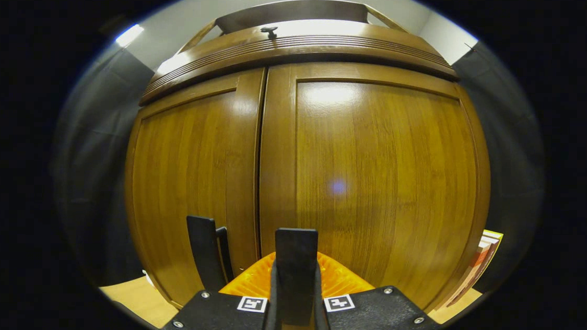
how far away is point (261, 62) from the camera in this shot Estimated at 18 cm.
Quick one: point (276, 107) nearer the lens than point (278, 263)? (yes/no) No
how far apart point (375, 107) and point (246, 209) Roughly 18 cm in a straight line.
Which has the larger depth value, point (407, 232) or point (338, 79)? Point (338, 79) is further away.
Give the depth of point (375, 107) relative to the camera. Estimated at 15 cm.
Estimate the distance from the camera to point (246, 209). Approximately 15 cm.
